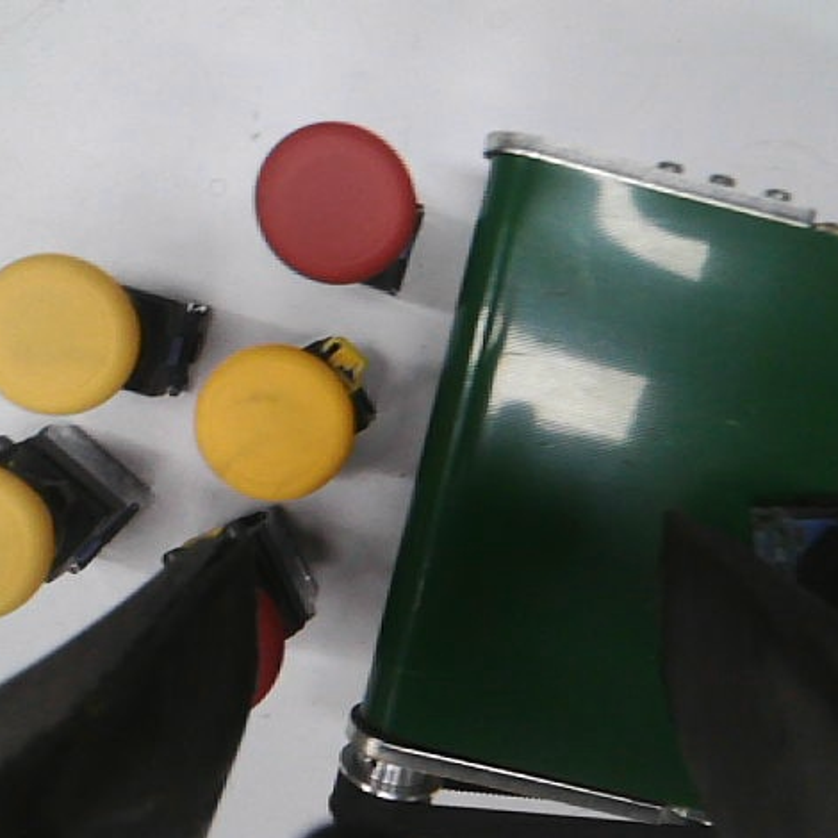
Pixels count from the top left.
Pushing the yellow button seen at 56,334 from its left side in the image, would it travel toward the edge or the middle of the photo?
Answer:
the middle
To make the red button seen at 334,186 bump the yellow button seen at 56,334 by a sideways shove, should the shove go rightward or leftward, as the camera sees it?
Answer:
leftward
